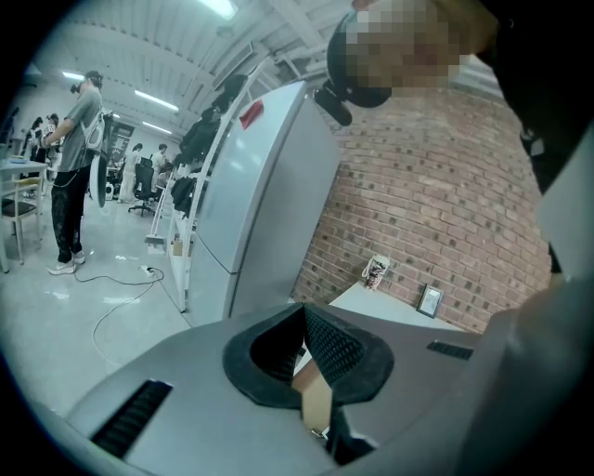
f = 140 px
Between point (278, 200) and point (177, 248), which is at greater depth? point (177, 248)
Report the point-to-point distance between point (177, 248) and the patterned cup seen at (376, 271). 170.6cm
Could you check if point (412, 275) is closer to the camera than 28cm? no
From where this photo was taken, how far away is the patterned cup seen at (376, 271)? 63.3cm
